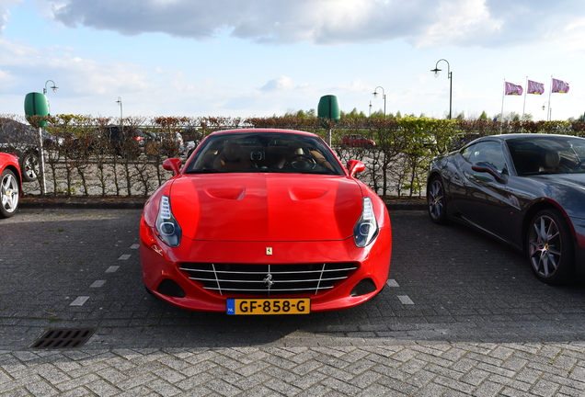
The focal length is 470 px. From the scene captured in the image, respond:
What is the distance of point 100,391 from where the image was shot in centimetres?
267

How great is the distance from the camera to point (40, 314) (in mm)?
3881

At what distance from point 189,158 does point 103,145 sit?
17.6 feet

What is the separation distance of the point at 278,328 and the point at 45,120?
8296 millimetres

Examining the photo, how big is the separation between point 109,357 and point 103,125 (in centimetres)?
751

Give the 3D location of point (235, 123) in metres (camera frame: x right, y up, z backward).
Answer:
(-1.31, 1.70, -10.69)

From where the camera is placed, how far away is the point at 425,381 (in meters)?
2.81

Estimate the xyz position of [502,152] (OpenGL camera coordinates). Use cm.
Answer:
(264, 58, -590)

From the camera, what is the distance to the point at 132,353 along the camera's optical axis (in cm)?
315

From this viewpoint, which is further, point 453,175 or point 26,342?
point 453,175

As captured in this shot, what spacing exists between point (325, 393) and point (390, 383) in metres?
0.41

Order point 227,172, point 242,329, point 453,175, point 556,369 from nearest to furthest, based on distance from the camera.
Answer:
point 556,369 → point 242,329 → point 227,172 → point 453,175

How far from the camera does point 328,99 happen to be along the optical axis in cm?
1045

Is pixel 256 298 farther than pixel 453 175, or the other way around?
pixel 453 175

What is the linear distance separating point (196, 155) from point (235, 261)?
2.03 meters

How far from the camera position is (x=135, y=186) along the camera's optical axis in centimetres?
989

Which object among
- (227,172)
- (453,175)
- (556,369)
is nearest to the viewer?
(556,369)

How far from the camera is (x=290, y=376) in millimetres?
2867

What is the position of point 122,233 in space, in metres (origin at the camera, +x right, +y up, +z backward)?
(-2.47, -0.51, -6.83)

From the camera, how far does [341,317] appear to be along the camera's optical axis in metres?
3.85

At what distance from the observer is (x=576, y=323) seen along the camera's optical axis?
376 centimetres

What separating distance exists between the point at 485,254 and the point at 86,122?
790 centimetres

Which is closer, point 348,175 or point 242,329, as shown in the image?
point 242,329
